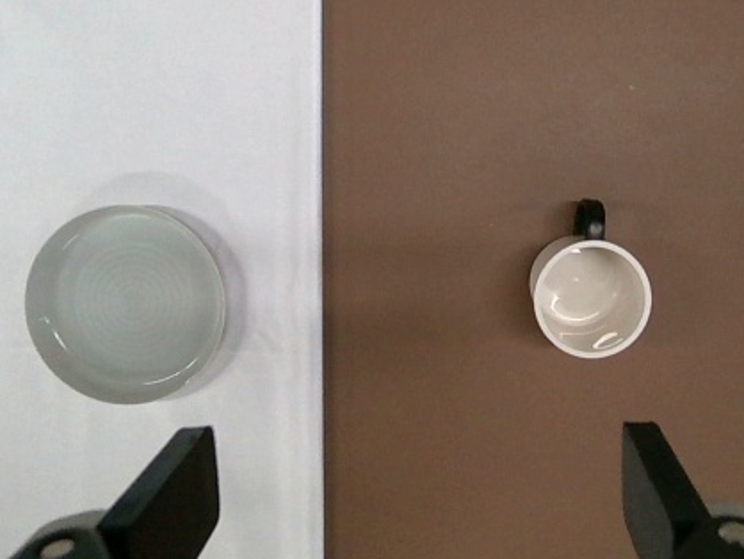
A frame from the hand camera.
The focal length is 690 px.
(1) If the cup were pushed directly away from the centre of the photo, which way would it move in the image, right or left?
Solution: right
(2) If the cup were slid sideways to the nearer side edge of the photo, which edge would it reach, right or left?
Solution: right
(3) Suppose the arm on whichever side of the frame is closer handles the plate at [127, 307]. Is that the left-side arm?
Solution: yes
